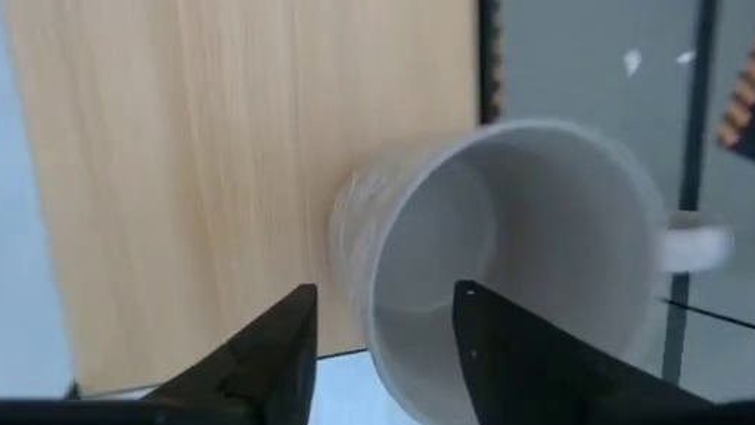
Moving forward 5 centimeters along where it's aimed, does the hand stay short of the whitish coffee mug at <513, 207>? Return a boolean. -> True
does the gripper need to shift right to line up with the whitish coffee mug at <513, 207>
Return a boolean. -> True
